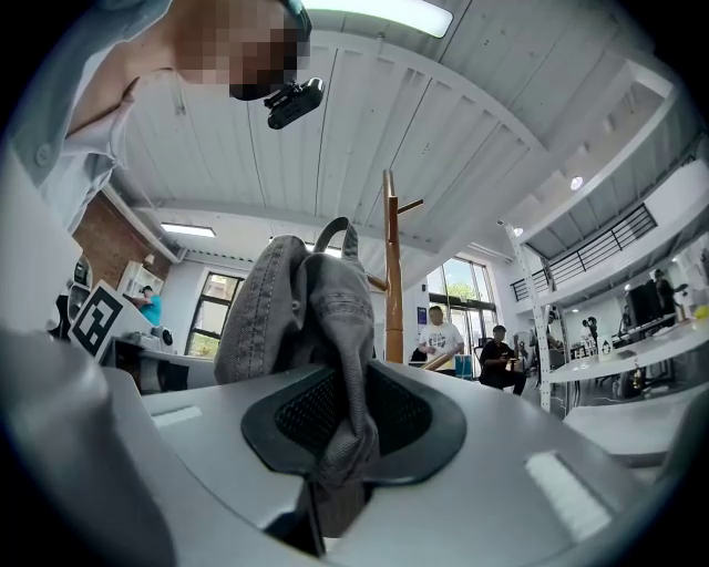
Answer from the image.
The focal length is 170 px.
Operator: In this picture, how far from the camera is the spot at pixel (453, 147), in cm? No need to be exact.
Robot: Roughly 121 centimetres.
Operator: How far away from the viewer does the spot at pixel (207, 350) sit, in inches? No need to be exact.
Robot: Roughly 120 inches.
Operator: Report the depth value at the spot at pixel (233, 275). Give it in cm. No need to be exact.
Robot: Roughly 370 centimetres.
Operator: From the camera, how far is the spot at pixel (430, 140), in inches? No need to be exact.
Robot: Roughly 47 inches.
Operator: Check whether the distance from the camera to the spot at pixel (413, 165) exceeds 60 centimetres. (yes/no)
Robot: Yes.
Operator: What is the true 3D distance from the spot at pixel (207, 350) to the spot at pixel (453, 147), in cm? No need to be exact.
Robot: Roughly 564 centimetres.
